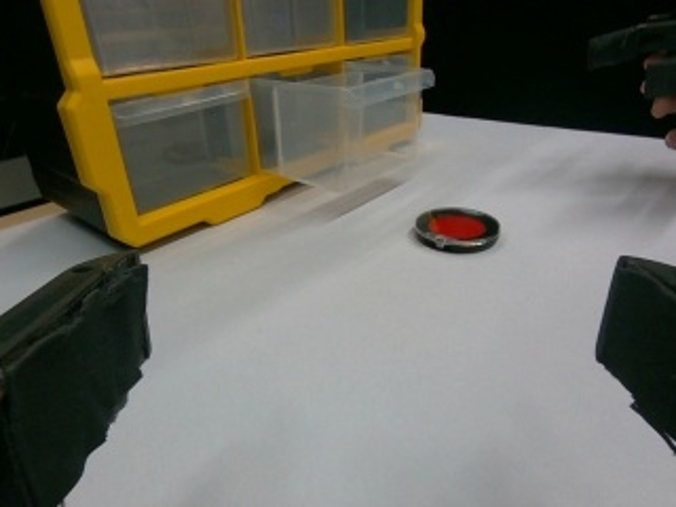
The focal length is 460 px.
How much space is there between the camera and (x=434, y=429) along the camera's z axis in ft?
0.618

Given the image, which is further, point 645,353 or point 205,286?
point 205,286

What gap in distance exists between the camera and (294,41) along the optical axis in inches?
15.89

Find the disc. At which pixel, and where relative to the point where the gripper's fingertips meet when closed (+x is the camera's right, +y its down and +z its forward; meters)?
[457, 231], offset (0.079, -0.024, 0.220)

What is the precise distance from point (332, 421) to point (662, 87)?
30.3 centimetres

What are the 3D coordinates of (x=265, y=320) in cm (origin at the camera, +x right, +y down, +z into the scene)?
(-4.1, 3.7, 25.8)

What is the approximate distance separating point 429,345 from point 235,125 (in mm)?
245

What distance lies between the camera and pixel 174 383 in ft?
0.709

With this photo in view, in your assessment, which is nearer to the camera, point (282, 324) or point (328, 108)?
point (282, 324)

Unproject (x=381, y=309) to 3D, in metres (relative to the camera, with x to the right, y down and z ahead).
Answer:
(0.025, 0.032, 0.263)

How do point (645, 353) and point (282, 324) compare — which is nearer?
point (645, 353)

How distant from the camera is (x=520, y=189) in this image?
421 mm

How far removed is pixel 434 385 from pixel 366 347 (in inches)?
1.59

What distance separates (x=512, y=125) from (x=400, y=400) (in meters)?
0.536

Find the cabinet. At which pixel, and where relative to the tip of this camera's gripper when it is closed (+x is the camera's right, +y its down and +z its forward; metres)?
[201, 117], offset (-0.112, -0.112, 0.234)

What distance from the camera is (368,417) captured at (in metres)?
0.195

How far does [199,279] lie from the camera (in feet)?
0.982

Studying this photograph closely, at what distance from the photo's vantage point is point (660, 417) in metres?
0.079

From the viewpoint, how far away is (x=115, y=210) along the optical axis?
1.010 feet
